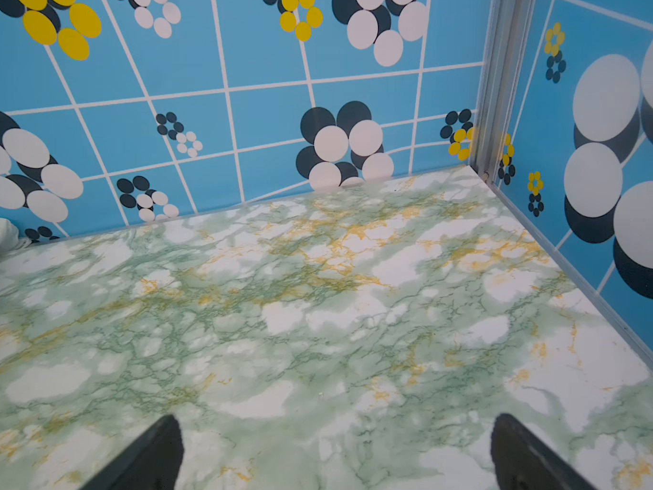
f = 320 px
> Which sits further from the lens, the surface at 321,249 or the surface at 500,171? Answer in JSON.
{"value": "surface at 500,171"}
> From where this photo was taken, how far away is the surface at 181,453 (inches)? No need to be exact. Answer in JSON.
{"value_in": 4}
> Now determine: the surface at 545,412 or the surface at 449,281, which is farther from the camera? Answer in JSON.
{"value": "surface at 449,281"}
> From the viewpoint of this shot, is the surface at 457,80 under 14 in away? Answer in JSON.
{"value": false}
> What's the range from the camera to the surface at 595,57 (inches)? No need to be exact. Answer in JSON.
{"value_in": 13}
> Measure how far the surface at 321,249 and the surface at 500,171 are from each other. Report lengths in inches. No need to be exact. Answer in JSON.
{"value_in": 13}
